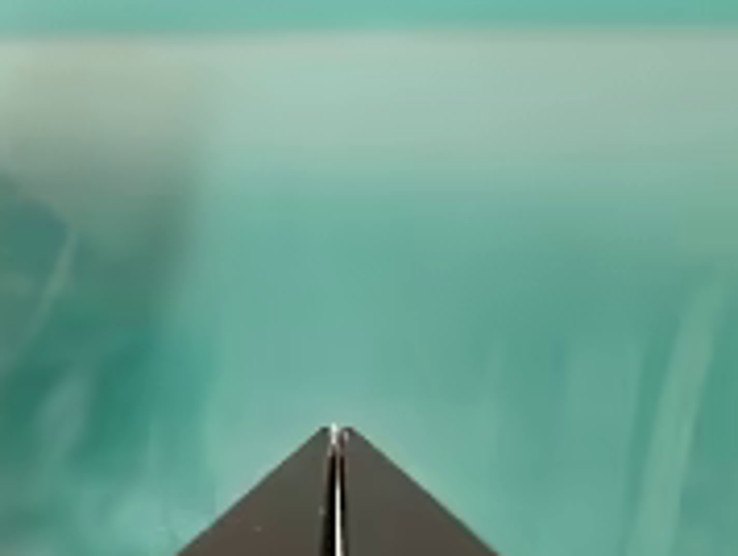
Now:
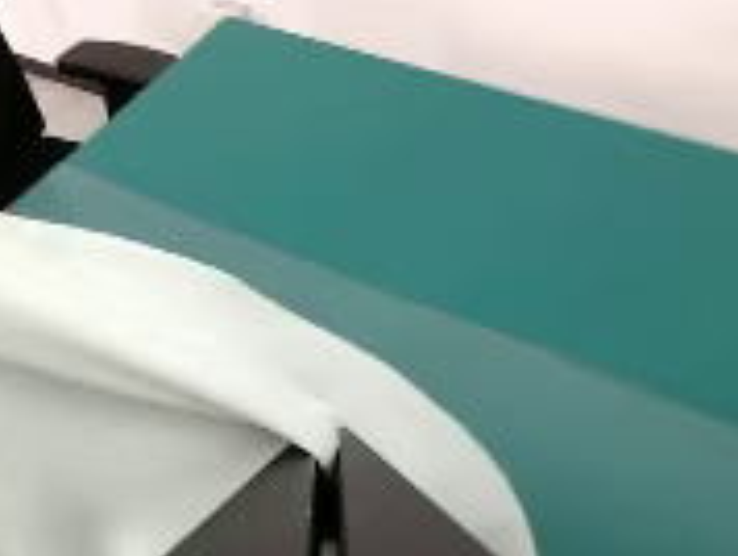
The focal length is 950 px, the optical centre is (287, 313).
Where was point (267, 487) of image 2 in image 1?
on the gripper
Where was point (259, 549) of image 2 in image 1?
on the gripper
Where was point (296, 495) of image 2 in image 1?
on the gripper
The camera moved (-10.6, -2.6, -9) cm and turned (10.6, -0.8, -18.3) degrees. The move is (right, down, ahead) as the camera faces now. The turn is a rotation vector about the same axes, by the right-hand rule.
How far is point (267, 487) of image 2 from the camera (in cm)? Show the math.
Same point in image 1: it moves with the camera, so can't triangulate
Depth ≈ 14.0 cm
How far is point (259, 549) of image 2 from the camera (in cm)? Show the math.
Same point in image 1: it moves with the camera, so can't triangulate
Depth ≈ 11.7 cm
